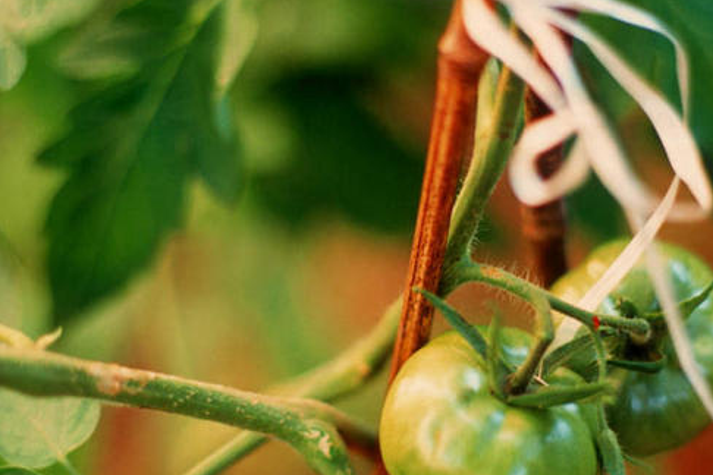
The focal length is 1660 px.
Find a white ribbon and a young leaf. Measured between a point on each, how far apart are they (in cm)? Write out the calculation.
White ribbon: at (512, 52), depth ≈ 35.8 cm
Young leaf: at (135, 169), depth ≈ 48.8 cm
Gap across the image ≈ 10.2 cm
Depth gap = 48.8 − 35.8 = 13.0 cm
Total distance = √(gap across the image² + depth gap²) = √(10.2² + 13.0²) = 16.5 cm
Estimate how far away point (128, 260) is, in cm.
50.1
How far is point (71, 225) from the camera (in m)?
0.496
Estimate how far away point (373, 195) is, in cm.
63.1
